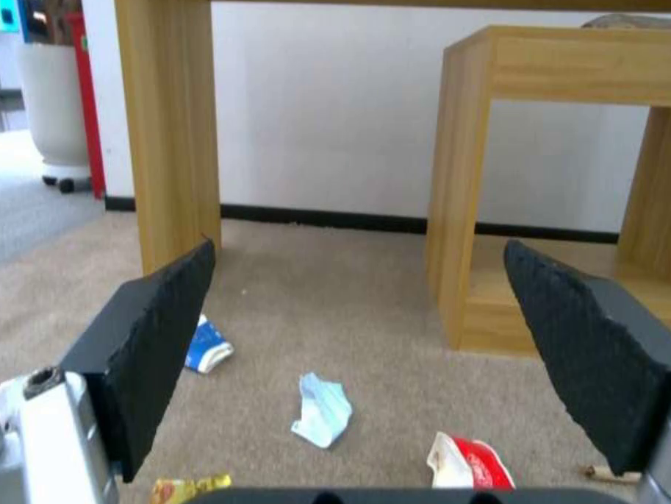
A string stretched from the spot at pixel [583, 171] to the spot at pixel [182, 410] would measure 140 cm.
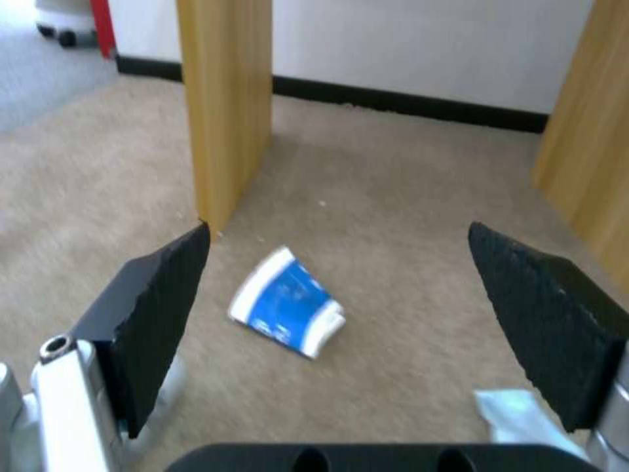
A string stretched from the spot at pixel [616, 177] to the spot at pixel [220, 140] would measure 67 cm.
